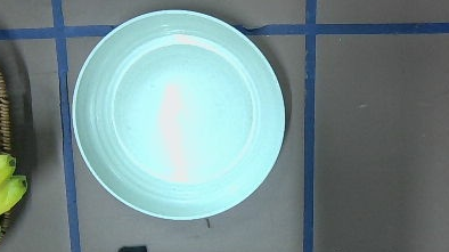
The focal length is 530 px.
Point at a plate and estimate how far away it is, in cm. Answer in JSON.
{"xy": [178, 110], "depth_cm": 51.2}
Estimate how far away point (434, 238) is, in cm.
54.0
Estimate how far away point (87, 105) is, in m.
0.501
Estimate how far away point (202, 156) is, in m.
0.520
